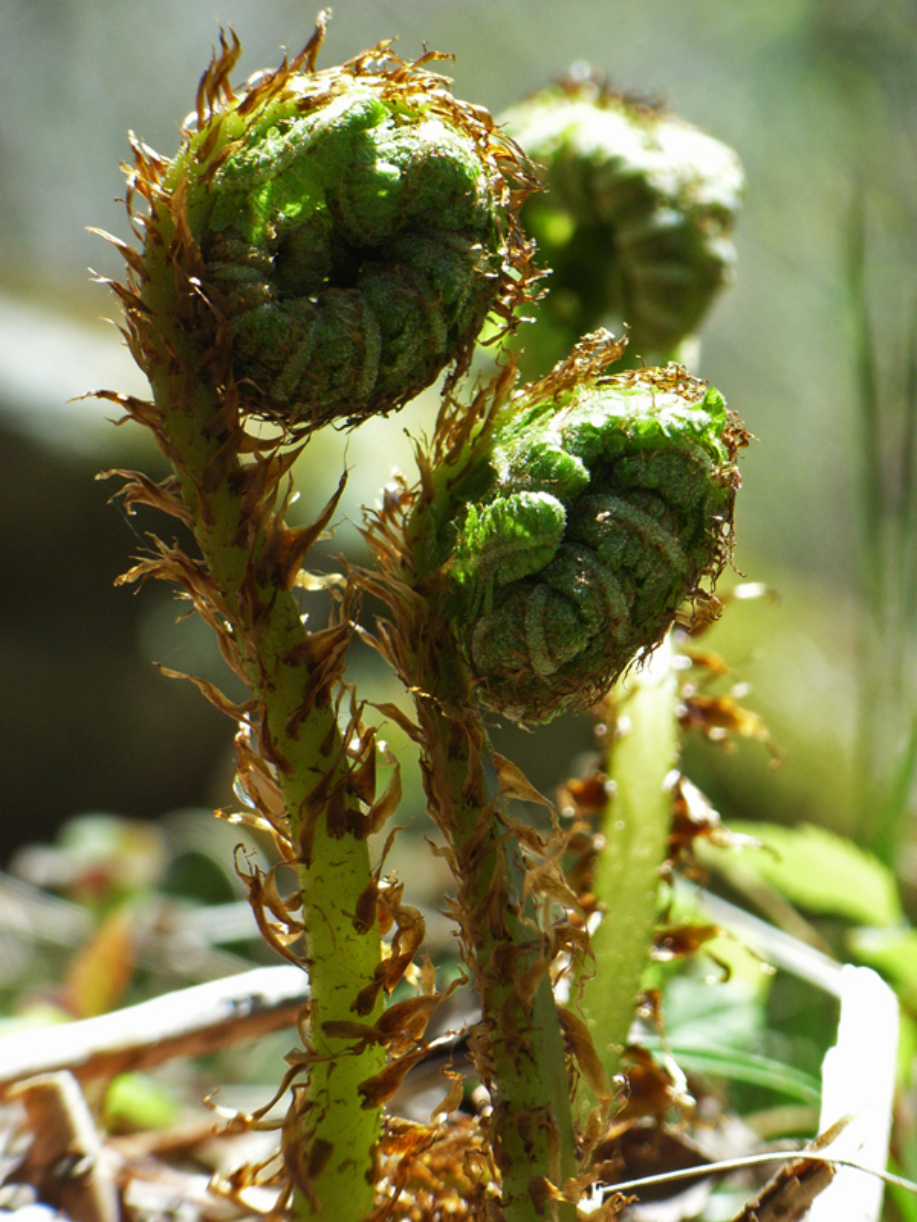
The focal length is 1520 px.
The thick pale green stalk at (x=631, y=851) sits 15 cm from the camera.
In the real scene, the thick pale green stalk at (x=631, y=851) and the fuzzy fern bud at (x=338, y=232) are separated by 7 cm, point to point.
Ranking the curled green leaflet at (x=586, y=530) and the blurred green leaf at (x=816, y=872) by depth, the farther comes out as the blurred green leaf.
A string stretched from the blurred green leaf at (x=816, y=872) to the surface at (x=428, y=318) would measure 11 cm.
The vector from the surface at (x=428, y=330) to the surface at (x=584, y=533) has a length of 2 cm.
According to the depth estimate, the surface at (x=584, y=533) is 11 cm from the camera.
